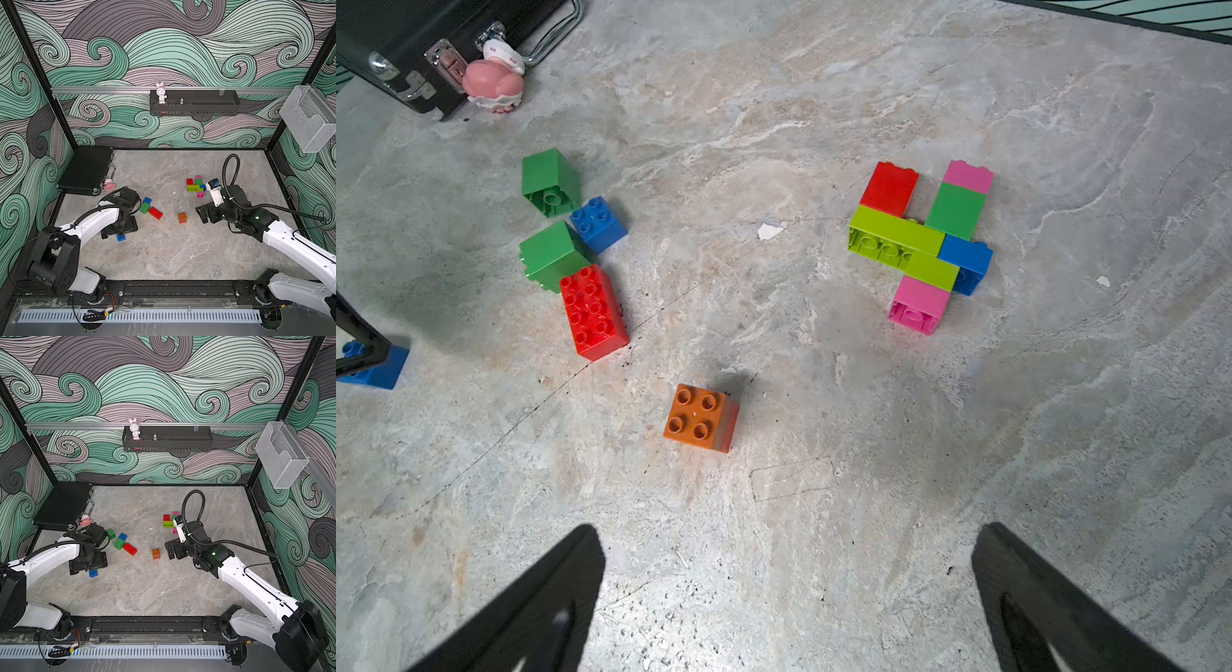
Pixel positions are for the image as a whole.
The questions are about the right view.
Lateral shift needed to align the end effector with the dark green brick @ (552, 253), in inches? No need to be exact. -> left: 7 in
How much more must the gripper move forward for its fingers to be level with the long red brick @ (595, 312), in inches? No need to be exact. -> 8 in
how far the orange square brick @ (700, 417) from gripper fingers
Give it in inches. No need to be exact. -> 6 in
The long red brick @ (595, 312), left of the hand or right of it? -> left
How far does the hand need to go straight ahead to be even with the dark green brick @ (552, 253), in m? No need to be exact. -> 0.22 m
